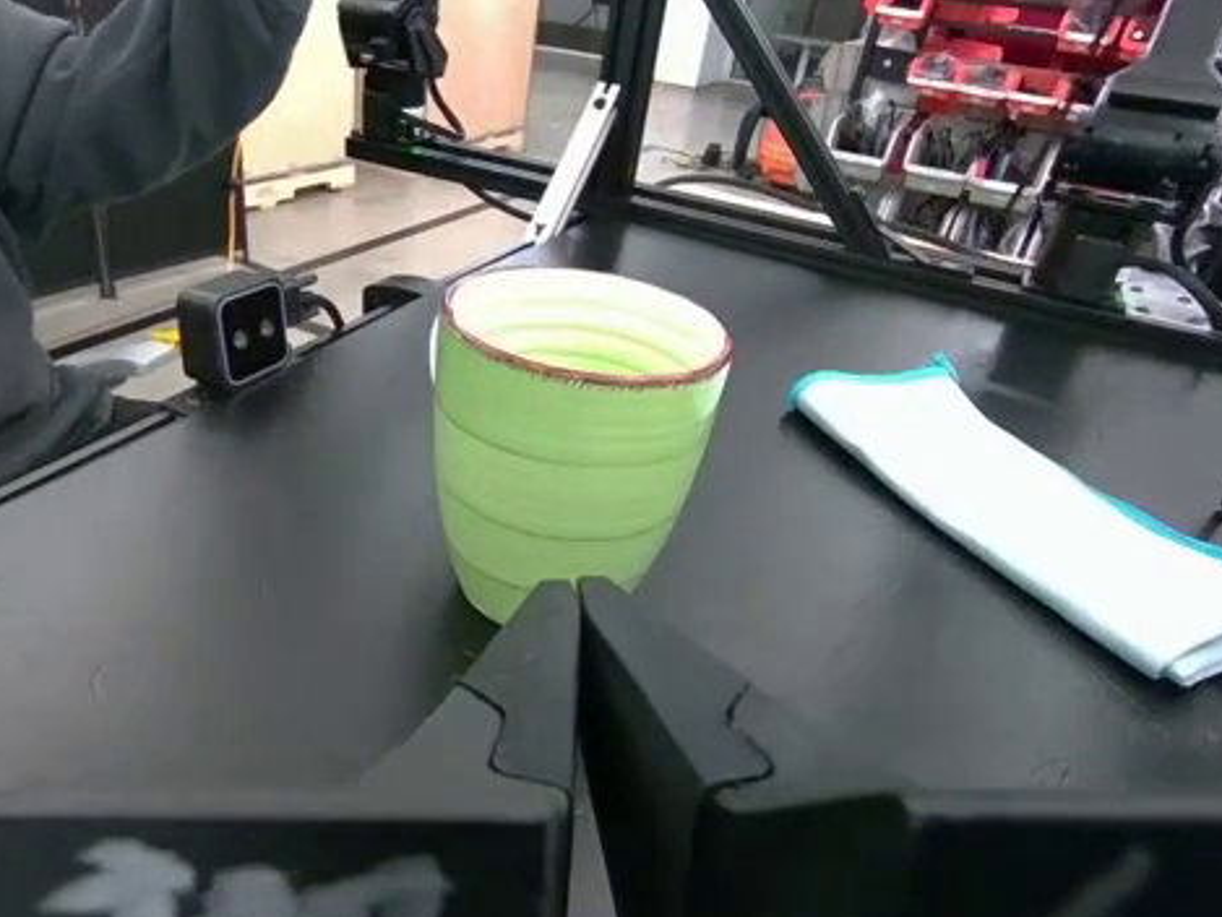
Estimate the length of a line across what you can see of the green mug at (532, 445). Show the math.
Actual span ≈ 8.3 cm
Endpoints: (436, 445), (704, 445)
Span in the image = 704 - 436 = 268 px
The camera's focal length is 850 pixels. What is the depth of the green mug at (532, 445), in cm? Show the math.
Depth = focal length · actual span / span in the image = 850 · 8.3 / 268 = 26.3 cm
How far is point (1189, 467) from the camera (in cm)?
43.3
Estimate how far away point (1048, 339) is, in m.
0.576
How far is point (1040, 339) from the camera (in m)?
0.574
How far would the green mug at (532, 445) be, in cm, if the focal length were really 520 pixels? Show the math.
Depth = focal length · actual span / span in the image = 520 · 8.3 / 268 = 16.1 cm
